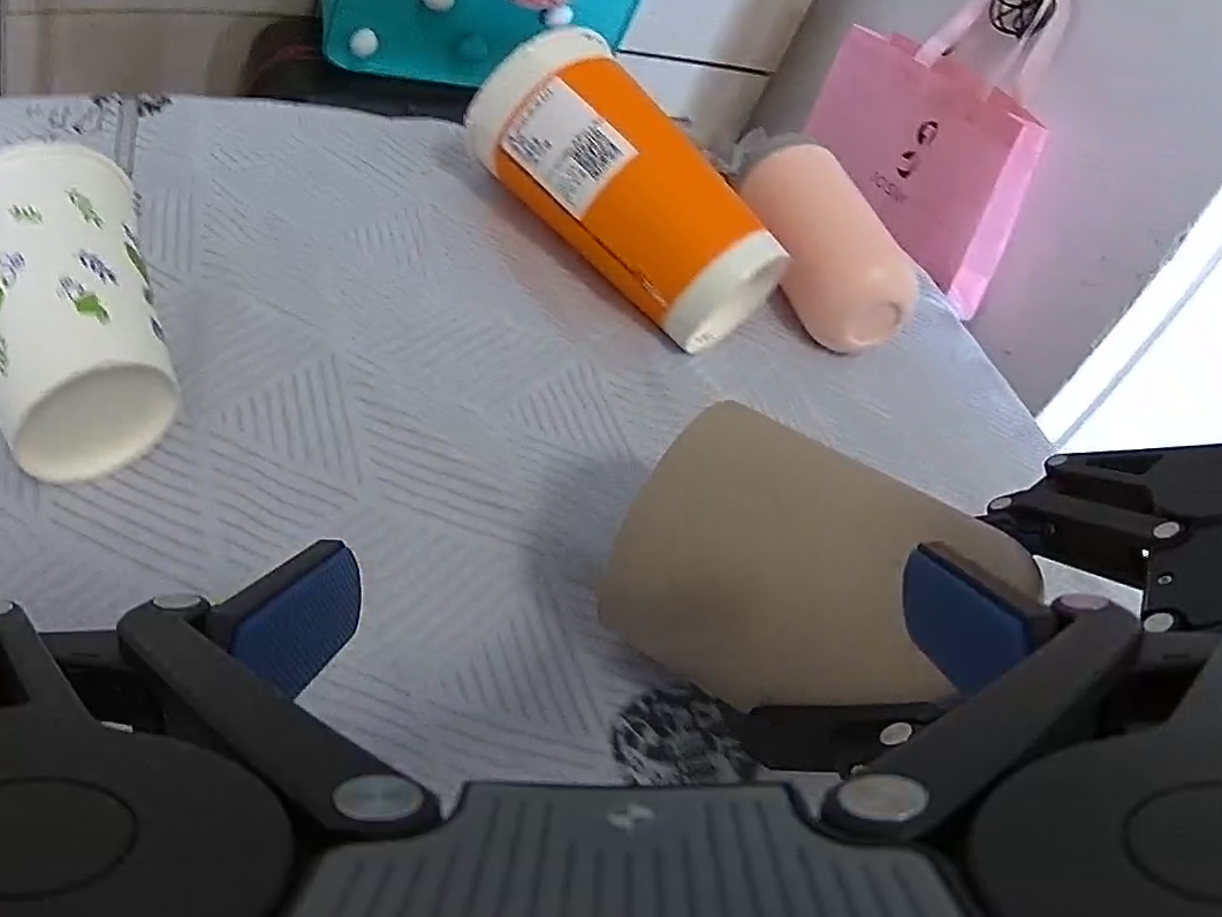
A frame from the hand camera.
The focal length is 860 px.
Which has the larger depth value, the pink bag or the white paper cup at pixel (28, 248)?
Answer:
The pink bag, by depth.
The orange cup at pixel (566, 128) length?
Answer:
149 millimetres.
Jaw opening for the orange cup at pixel (566, 128)?
Answer:
66 millimetres, roughly.
